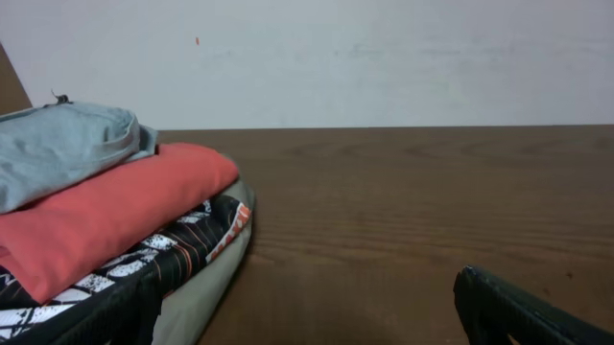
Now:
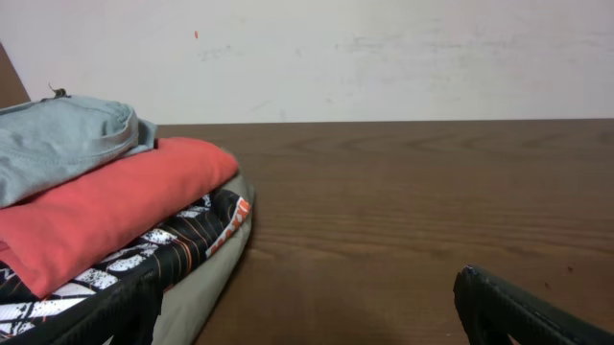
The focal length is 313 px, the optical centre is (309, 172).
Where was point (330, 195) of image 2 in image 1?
[330, 201]
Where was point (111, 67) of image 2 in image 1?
[113, 73]
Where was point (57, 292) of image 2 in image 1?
[57, 298]
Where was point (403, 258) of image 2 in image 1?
[403, 263]
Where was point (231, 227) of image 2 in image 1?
[231, 233]
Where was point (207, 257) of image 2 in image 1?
[207, 262]
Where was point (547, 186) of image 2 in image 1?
[546, 192]
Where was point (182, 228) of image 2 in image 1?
[183, 234]
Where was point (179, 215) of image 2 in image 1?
[180, 220]
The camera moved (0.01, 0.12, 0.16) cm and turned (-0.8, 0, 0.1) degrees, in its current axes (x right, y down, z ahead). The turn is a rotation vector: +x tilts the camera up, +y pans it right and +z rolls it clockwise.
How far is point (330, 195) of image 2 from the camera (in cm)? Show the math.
Match in image 1: (330, 201)
Lens distortion: small
Without the rotation = (330, 201) rotated by (0.8, 0, -0.1) degrees = (330, 197)
Shift in y = 197 − 195 = 2 px, too small to triangulate
Depth by eye ≈ 41.0 cm
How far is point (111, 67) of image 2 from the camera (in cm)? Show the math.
Match in image 1: (113, 73)
Lens distortion: small
Without the rotation = (113, 73) rotated by (0.8, 0, -0.1) degrees = (112, 69)
Shift in y = 69 − 67 = 2 px, too small to triangulate
Depth by eye ≈ 56.3 cm
